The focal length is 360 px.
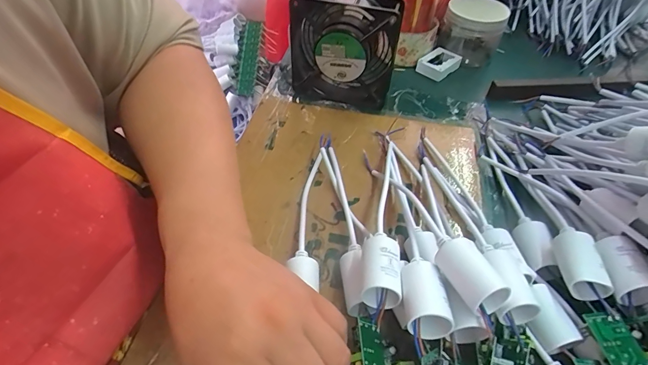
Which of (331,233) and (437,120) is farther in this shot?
(437,120)

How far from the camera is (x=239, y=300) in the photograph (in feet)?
0.66

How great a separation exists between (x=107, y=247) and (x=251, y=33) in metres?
0.71

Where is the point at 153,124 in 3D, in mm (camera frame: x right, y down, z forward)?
(-135, -45, 287)

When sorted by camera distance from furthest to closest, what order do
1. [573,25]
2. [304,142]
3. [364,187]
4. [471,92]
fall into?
[573,25], [471,92], [304,142], [364,187]

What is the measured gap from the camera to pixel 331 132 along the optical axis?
415 mm

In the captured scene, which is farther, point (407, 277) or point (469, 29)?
point (469, 29)

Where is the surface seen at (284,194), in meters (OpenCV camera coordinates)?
(-0.039, 0.012, 0.357)

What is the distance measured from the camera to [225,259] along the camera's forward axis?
222 millimetres

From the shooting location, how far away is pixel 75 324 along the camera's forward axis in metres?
0.22

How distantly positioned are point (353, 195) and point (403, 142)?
0.307 ft

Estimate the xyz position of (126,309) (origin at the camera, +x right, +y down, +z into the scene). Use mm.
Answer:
(-129, 83, 236)

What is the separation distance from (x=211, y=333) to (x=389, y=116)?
32.7 centimetres

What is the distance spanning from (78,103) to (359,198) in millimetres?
241

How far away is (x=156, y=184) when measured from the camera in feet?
0.92

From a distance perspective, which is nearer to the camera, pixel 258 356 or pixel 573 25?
pixel 258 356

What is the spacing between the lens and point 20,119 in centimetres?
18.8

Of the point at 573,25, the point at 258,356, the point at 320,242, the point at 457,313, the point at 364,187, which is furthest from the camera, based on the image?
the point at 573,25

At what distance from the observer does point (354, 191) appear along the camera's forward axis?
0.37 m

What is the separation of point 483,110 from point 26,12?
0.44m

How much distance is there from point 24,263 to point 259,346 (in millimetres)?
137

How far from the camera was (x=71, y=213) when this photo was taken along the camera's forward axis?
0.21m

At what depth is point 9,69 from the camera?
185mm
